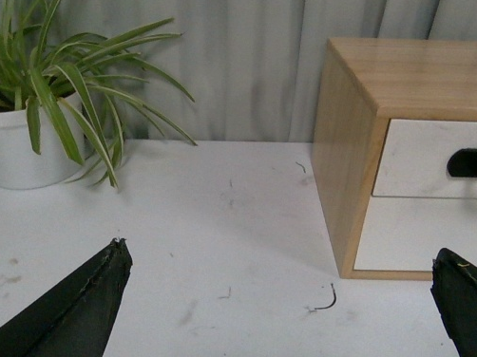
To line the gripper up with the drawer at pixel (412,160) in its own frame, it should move 0.147 metres to the right and 0.098 metres down.
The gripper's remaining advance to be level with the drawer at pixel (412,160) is 0.220 metres.
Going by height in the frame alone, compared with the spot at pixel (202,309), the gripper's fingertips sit higher.
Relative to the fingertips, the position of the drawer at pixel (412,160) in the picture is higher.
